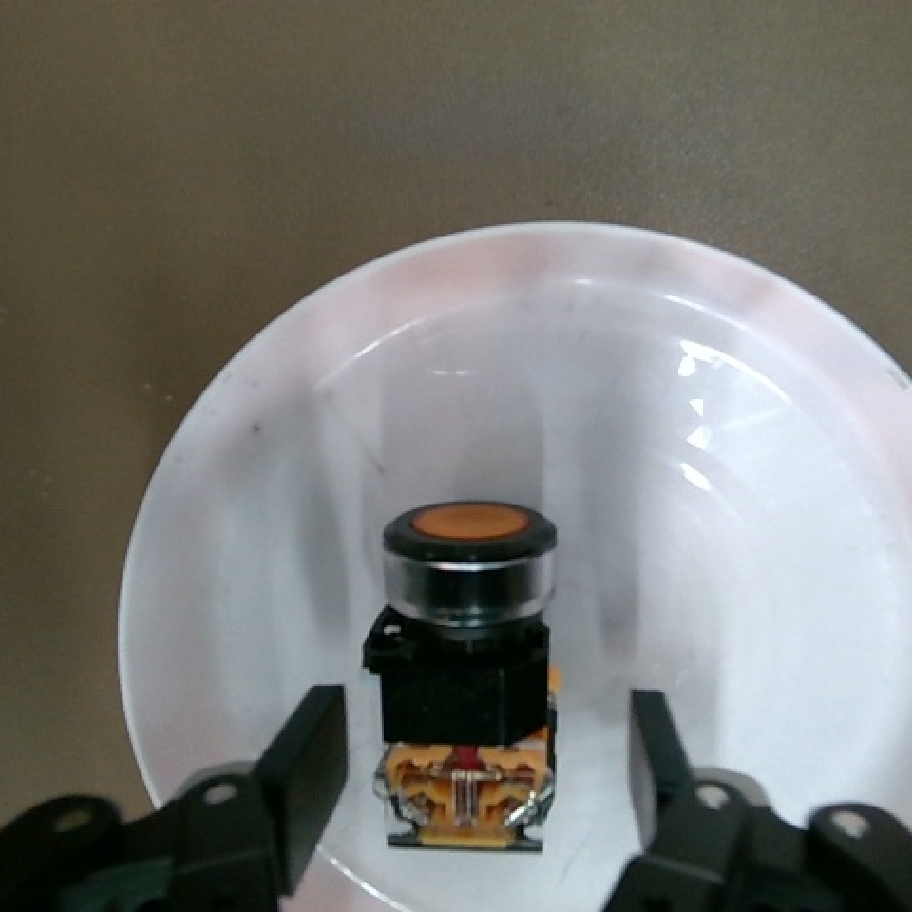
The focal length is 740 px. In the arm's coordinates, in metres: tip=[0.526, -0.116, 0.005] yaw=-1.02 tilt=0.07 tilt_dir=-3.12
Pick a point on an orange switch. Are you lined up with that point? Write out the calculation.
Orange switch: at (466, 654)
Spot straight below the gripper: (491, 726)
Error right in the image ≈ -0.003 m
Error up in the image ≈ 0.024 m
Image right, in the arm's axes = (cos(yaw), sin(yaw)) = (cos(-1.02), sin(-1.02)) = (0.523, -0.852)
Image up, in the arm's axes = (-sin(yaw), cos(yaw)) = (0.852, 0.523)
Move = error right × image right + error up × image up = -0.003 × (0.523, -0.852) + 0.024 × (0.852, 0.523) = (0.019, 0.015) m
New position = tip + move = (0.526, -0.116) + (0.019, 0.015) = (0.545, -0.101) m
Length of the move = √(0.019² + 0.015²) = 0.024 m
Lined up (within 0.02 m)? 0.024 ≥ 0.02, so no
